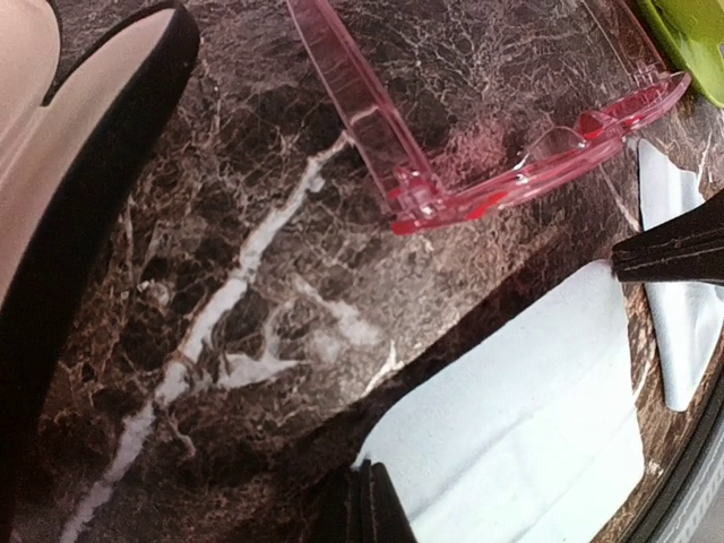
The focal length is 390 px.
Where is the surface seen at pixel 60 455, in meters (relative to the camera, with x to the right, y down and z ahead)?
(-0.079, 0.049, 0.076)

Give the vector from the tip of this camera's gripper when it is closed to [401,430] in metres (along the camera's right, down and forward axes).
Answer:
(0.011, -0.010, 0.011)

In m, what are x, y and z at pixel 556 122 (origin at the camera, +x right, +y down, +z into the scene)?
(0.080, -0.059, 0.130)

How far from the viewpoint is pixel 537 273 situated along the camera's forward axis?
0.402 feet

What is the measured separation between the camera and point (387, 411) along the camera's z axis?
0.103 m

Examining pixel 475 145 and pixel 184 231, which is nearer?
pixel 184 231

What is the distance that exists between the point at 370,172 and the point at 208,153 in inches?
1.74

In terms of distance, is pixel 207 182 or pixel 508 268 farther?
pixel 508 268

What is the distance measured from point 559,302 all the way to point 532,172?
67 millimetres

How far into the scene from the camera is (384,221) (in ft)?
0.348

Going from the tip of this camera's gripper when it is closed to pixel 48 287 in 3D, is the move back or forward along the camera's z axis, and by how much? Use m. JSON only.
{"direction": "back", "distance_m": 0.052}

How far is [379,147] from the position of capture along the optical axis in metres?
0.106

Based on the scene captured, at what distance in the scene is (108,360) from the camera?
0.272ft

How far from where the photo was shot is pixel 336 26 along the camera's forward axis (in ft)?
0.343

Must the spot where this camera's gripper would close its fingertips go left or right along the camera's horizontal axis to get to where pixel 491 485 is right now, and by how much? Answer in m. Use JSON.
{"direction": "right", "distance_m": 0.045}

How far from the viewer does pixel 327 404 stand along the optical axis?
0.099 metres

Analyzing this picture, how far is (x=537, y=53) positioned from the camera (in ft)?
0.428

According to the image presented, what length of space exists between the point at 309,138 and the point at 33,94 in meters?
0.078

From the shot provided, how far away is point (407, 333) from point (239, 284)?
0.048 metres

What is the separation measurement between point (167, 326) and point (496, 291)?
95mm

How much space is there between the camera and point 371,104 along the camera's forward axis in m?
0.106

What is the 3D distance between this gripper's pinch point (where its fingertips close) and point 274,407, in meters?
0.030

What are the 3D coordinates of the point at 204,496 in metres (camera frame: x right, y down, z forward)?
(-0.040, 0.060, 0.088)

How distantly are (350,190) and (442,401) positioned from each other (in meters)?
0.065

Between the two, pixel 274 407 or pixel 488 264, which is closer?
pixel 274 407
